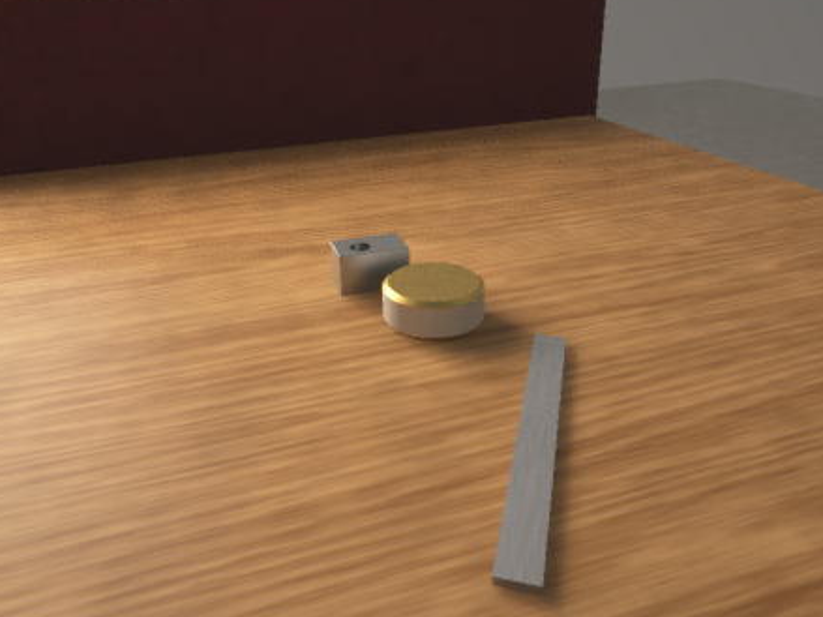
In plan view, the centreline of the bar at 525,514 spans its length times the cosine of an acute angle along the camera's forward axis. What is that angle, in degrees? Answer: 15 deg
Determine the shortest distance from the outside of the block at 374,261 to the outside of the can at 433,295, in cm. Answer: 2.3 cm
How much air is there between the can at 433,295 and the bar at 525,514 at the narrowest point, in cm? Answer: 4.5 cm
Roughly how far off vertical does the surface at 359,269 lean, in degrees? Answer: 0 deg
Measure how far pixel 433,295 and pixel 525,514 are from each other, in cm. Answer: 21.1 cm
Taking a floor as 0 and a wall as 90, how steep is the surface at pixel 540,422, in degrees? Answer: 0 deg
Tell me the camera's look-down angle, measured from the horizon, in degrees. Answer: 27 deg
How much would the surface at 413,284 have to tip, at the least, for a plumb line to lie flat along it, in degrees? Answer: 90 deg
